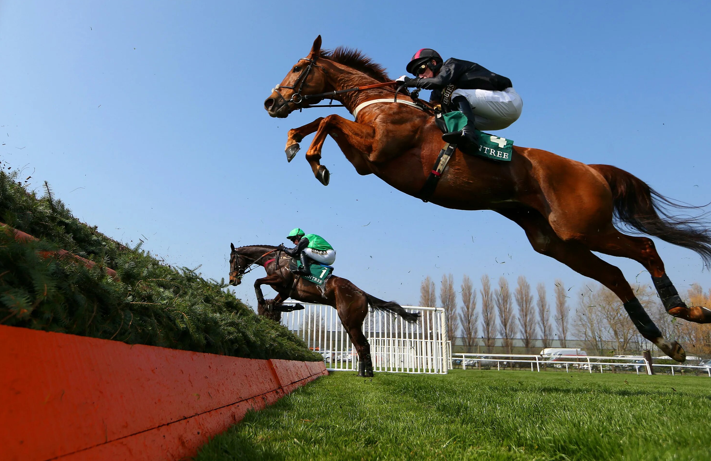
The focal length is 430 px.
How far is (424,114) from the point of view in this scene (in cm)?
417

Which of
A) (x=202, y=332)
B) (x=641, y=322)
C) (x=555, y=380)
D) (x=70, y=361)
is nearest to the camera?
(x=70, y=361)

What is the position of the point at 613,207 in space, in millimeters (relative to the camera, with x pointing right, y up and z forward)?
(2545, 231, 4286)

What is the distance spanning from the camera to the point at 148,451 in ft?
5.08

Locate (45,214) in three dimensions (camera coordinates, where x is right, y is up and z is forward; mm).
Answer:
(-2104, 106, 2923)

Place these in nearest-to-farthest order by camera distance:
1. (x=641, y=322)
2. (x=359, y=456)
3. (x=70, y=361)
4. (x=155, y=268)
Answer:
(x=70, y=361), (x=359, y=456), (x=155, y=268), (x=641, y=322)

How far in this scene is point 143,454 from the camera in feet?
4.95

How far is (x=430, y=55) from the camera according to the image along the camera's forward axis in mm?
4318

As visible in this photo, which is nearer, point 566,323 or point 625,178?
point 625,178

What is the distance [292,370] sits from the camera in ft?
17.4

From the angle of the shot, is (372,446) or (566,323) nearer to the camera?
(372,446)

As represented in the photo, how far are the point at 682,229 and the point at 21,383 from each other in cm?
522

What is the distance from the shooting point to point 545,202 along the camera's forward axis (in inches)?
159

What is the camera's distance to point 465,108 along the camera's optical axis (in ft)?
13.1

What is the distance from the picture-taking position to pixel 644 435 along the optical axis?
1955 millimetres

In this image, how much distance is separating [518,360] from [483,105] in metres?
24.5

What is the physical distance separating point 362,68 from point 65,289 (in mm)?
4046

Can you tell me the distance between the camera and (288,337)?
25.5ft

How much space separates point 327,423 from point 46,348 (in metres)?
1.78

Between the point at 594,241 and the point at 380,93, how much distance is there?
8.17ft

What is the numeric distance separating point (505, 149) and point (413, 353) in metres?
13.0

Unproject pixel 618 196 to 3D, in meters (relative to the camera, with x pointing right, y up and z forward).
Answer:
(2.65, 0.34, 4.38)

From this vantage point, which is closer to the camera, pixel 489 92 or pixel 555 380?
pixel 489 92
